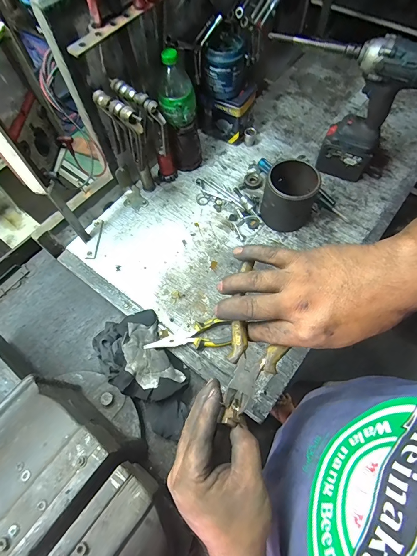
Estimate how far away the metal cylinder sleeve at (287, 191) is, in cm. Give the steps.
Edge pixels: (300, 160), (277, 231)
Real size ≈ 16.8 cm
Size in the image = √((300 - 277)² + (231 - 160)²) = 75 px
Focal length ≈ 300 px
Depth = focal length · real size / size in the image = 300 · 16.8 / 75 = 67.2 cm
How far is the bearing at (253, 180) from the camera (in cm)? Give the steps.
Edge pixels: (243, 181), (263, 180)
Real size ≈ 5.0 cm
Size in the image = √((263 - 243)² + (181 - 180)²) = 20 px
Depth = focal length · real size / size in the image = 300 · 5.0 / 20 = 75.0 cm
